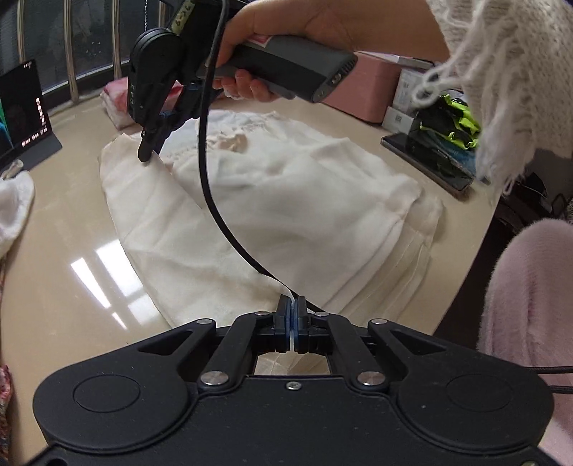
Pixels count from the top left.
- How far back from the lens is the point at (x=339, y=244)? Use cm.
= 24.8
- What's the camera depth reading for the point at (x=267, y=121)? Use cm.
= 39.5
- For my depth test, please say which of the point at (x=403, y=218) and the point at (x=85, y=124) is the farther object.
= point at (x=85, y=124)
- Could you estimate how far the point at (x=256, y=231) is from the camera? Use cm.
= 24.6
- Give an estimate of the distance between the point at (x=339, y=244) and the point at (x=267, y=121). Use cm.
= 25.4
- what depth is the point at (x=362, y=57) at
Use cm.
= 39.1
